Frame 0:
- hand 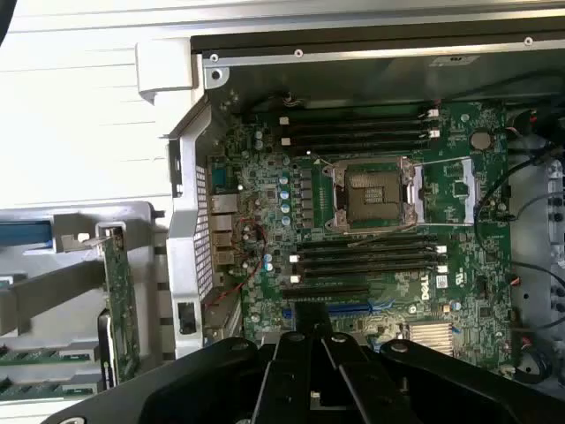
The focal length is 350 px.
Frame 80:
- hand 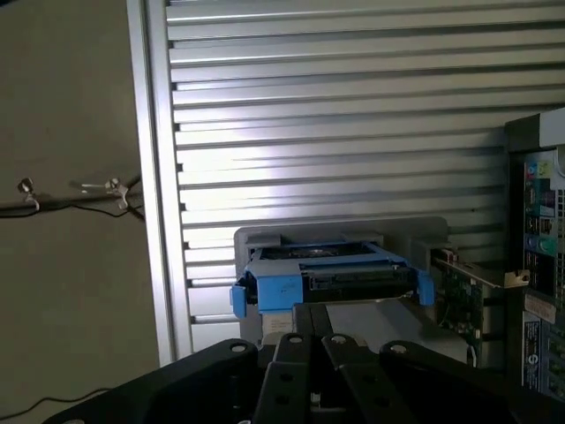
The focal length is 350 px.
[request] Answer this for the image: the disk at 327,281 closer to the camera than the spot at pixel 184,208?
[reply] yes
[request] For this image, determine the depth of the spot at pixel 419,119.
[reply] around 13.8 inches
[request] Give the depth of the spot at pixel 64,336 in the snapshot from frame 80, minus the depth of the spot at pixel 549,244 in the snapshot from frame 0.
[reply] 35.1 inches
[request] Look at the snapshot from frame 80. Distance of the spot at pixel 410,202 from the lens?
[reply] around 14.1 inches
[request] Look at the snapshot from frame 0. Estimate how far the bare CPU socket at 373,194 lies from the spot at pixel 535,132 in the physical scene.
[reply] around 6.6 inches
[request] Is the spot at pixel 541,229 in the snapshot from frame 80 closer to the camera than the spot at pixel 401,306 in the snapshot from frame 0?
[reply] yes
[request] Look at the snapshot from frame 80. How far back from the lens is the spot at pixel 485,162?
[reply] around 13.9 inches
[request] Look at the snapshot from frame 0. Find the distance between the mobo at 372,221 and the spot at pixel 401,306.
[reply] around 3.8 inches
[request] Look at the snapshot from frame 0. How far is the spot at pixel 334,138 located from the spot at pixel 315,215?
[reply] around 3.2 inches
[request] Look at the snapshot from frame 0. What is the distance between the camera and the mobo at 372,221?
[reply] around 14.2 inches
